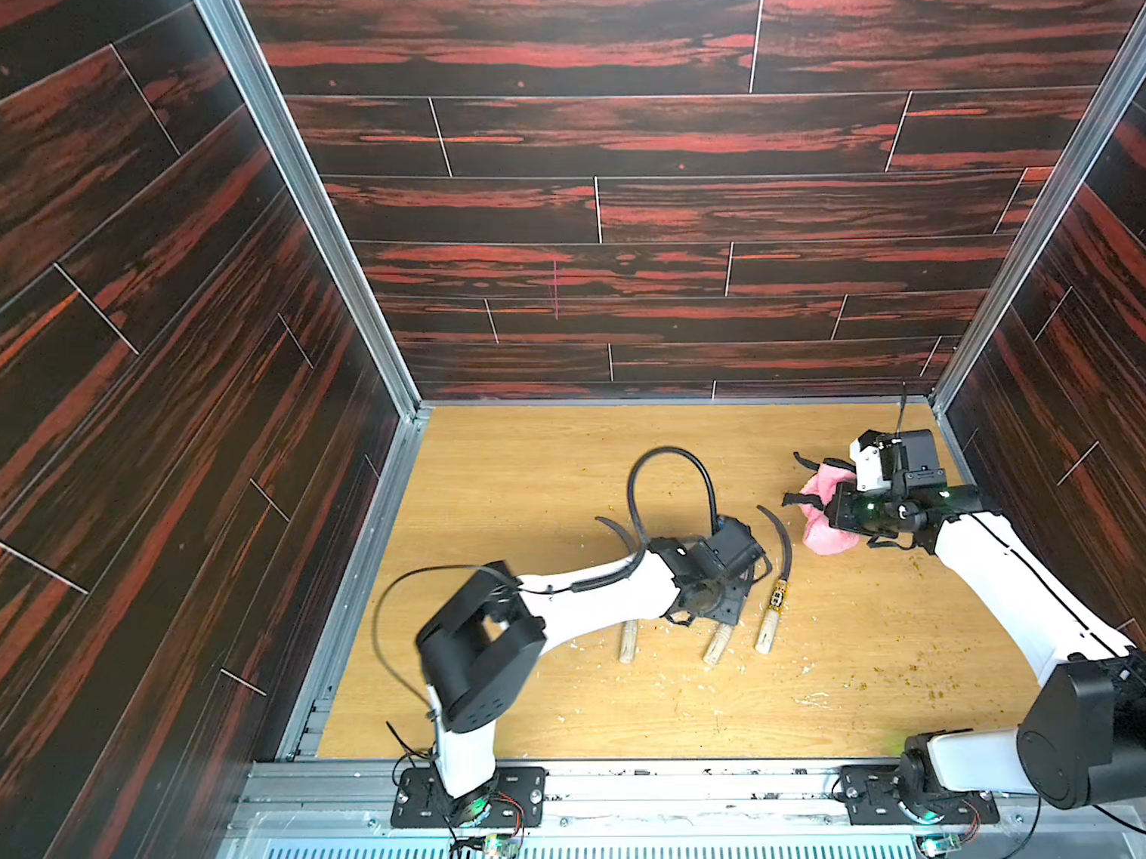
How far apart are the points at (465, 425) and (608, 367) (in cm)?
33.6
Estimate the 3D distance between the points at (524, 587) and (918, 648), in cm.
69.5
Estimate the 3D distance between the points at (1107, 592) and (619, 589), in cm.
74.3
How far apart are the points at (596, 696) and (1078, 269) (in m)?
0.993
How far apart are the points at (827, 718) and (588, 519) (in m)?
0.514
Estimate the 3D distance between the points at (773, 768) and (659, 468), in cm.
55.5
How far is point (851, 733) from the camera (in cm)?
81.0
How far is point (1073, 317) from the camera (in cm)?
86.9
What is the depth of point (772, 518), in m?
1.038
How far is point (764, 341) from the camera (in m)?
1.117
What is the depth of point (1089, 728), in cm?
41.2
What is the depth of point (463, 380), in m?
1.205
